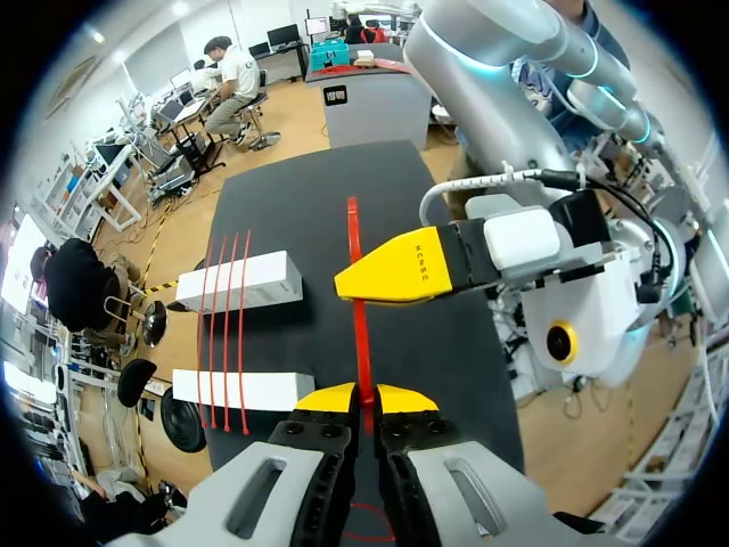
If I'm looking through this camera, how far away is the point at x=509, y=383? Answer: Approximately 41.5 cm.
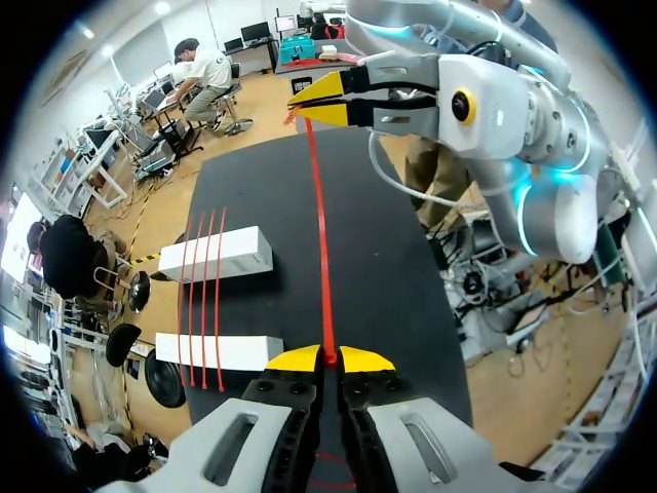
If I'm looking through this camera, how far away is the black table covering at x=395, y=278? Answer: Approximately 49.3 cm.
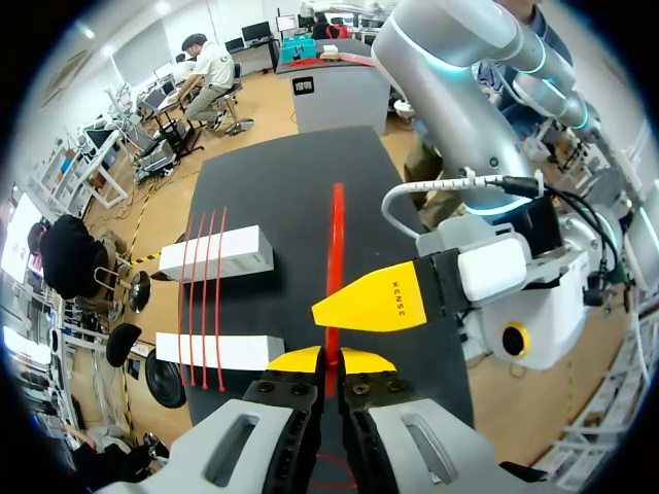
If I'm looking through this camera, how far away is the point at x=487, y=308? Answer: Approximately 13.3 cm.
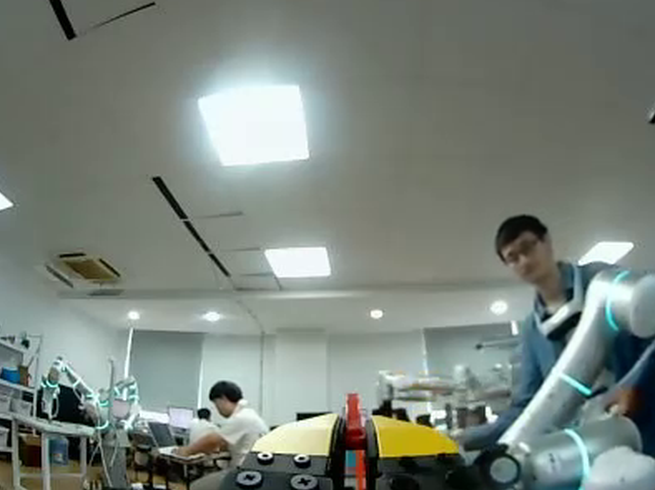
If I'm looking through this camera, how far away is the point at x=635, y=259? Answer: Approximately 348.7 cm.
